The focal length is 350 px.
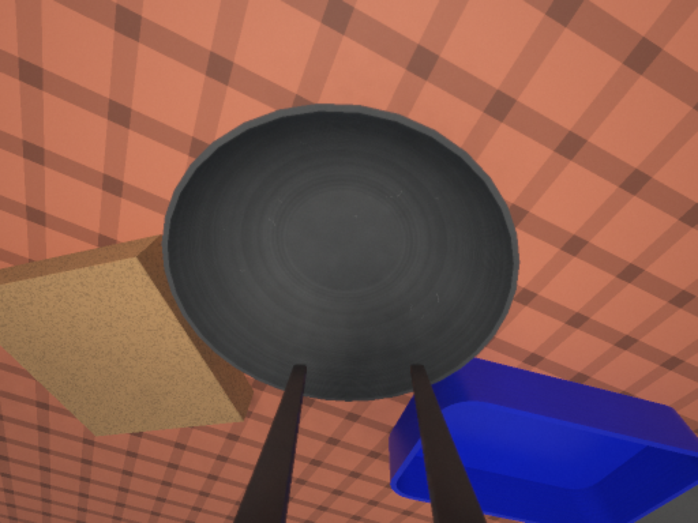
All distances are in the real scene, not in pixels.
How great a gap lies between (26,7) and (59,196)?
0.357ft

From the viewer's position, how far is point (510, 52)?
179 mm

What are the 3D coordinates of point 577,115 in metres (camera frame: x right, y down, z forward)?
(0.125, -0.081, 0.192)

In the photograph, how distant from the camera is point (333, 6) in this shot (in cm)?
17.3

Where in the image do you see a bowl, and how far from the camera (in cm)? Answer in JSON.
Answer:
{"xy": [340, 251], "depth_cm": 24.3}

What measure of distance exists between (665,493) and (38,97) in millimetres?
567

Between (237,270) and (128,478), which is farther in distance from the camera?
(128,478)

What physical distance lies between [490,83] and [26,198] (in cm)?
30.6

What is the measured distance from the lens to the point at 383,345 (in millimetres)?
257

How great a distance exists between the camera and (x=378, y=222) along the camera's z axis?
0.229m

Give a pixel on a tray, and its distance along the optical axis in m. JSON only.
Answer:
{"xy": [548, 454], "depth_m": 0.357}

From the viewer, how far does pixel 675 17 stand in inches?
6.58

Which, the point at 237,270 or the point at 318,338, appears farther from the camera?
the point at 318,338

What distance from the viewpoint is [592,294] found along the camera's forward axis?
0.254m

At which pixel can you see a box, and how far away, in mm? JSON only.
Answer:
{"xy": [116, 342], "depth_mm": 264}

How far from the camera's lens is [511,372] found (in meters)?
0.291

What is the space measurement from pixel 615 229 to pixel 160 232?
0.307 meters

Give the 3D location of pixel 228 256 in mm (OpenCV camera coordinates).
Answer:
(-79, -3, 228)

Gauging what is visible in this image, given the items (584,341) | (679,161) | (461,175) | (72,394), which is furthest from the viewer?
(72,394)

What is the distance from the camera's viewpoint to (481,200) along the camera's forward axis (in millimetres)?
177
